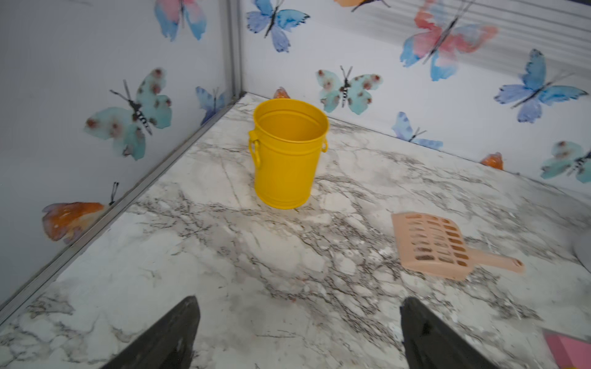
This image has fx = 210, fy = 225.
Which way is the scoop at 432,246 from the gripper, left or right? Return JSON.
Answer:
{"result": "right"}
